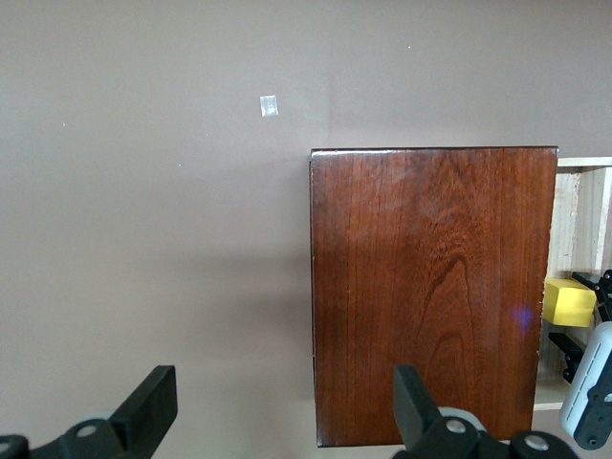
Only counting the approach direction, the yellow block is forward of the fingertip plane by 11 in.
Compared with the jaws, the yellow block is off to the right.
